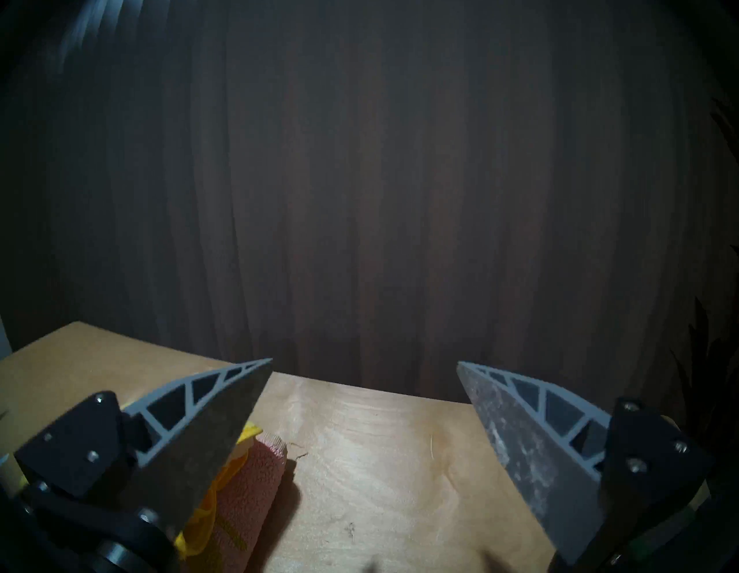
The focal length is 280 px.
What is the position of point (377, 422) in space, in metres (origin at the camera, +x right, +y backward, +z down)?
(0.015, -0.336, 0.169)

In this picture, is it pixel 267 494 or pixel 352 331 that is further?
pixel 352 331

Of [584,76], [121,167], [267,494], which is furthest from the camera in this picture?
[121,167]

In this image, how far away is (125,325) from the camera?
1.364 metres

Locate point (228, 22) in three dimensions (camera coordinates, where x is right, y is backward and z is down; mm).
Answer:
(-481, -788, -919)

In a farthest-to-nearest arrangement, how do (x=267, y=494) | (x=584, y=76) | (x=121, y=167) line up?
(x=121, y=167), (x=584, y=76), (x=267, y=494)

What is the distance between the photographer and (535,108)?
64.1 centimetres

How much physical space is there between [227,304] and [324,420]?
0.918 metres

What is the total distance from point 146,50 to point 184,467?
1591 millimetres

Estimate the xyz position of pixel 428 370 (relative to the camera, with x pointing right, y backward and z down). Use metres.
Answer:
(0.219, -0.958, 0.299)

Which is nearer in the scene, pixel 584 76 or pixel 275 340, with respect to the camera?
pixel 584 76

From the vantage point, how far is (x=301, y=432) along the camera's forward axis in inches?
12.55

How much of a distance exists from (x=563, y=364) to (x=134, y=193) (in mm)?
1786

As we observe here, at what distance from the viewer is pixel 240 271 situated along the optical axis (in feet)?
3.457

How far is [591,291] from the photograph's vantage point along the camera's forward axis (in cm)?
72.5

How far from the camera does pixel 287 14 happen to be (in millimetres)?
741

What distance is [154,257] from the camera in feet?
3.783

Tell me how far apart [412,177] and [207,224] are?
771 millimetres

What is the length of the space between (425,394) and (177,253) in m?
1.139

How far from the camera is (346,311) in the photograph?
980 millimetres

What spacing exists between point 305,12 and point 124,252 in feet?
4.234

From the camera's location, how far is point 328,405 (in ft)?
1.193

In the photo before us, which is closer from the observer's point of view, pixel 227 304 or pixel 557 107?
pixel 557 107
